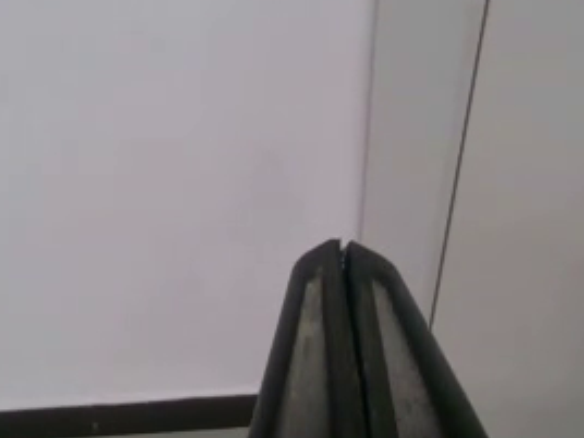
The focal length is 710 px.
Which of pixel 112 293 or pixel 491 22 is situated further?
pixel 112 293

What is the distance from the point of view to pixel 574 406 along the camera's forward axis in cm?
61.7

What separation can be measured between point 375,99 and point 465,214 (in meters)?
0.215

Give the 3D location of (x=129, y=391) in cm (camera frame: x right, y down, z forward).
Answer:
(-21.1, 22.2, 88.8)

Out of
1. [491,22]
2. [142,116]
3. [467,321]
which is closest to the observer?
[491,22]

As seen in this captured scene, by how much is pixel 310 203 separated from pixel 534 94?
1.180ft

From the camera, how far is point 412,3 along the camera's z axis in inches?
19.91

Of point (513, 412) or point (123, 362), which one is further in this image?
point (123, 362)

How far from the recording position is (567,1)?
392mm

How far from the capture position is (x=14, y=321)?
0.802m

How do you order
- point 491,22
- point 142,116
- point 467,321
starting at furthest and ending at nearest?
point 142,116 > point 467,321 > point 491,22

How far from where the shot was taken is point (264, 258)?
0.790 m

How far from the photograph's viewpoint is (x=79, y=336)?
0.826 meters

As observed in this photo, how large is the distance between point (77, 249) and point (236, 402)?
304 mm

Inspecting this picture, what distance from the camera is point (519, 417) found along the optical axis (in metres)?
0.618

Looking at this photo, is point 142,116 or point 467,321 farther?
point 142,116

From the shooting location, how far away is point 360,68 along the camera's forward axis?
0.674 metres

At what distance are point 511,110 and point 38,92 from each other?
0.435 m

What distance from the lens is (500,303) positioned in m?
0.522

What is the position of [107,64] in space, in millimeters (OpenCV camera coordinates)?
(-168, -139, 654)

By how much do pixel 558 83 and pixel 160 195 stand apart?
0.429 metres

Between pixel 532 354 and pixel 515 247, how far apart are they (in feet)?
0.401

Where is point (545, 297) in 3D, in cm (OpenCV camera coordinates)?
(18.9, 5.9, 52.5)
